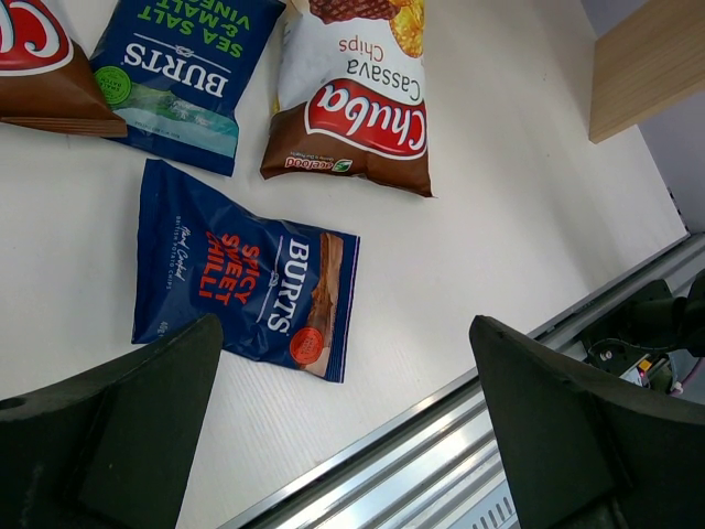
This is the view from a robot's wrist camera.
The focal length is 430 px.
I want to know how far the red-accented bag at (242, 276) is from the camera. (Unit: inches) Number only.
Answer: 12.8
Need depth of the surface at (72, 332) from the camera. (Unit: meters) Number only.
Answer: 0.299
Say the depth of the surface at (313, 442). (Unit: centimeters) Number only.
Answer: 35.4
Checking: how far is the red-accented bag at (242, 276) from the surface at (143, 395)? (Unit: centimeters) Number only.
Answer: 23.7
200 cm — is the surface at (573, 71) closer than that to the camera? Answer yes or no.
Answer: yes
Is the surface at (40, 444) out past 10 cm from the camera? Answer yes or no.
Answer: no
